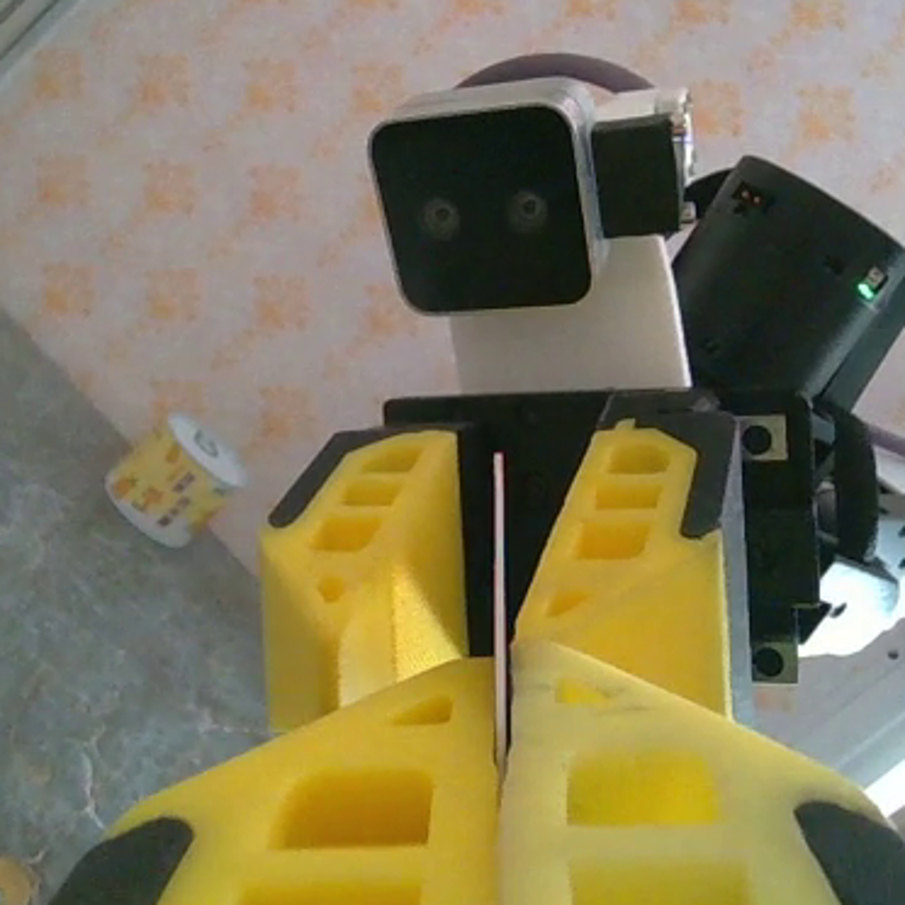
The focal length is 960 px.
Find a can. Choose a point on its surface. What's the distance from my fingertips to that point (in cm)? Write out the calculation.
Where the fingertips would meet: pixel (518, 699), depth ≈ 9.4 cm
Can: pixel (181, 475), depth ≈ 65.1 cm
Forward = object depth - fingertip depth = 65.1 - 9.4 = 55.7 cm
Right of the fingertips ≈ -22.3 cm
Down from the fingertips ≈ 5.4 cm
Total distance = √(forward² + right² + down²) = √(55.7² + (-22.3)² + 5.4²) = 60.2 cm
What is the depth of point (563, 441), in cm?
19.3
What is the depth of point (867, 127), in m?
0.786
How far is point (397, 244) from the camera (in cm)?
19.7
